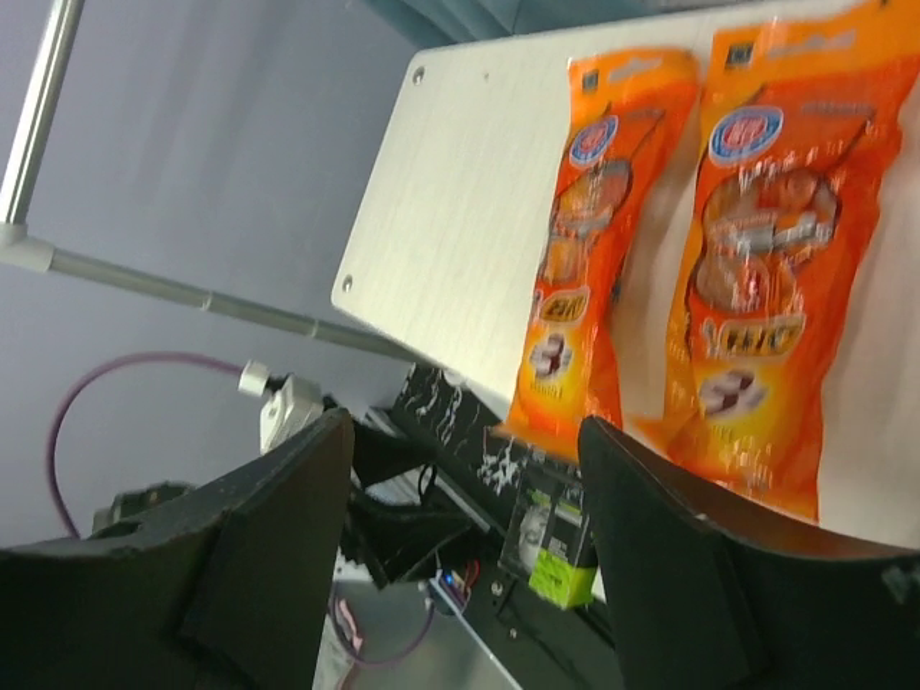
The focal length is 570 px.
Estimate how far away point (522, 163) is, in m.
0.31
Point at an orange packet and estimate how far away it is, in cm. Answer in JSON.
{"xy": [634, 97], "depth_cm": 23.7}
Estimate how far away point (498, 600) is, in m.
0.69
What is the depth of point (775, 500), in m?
0.17
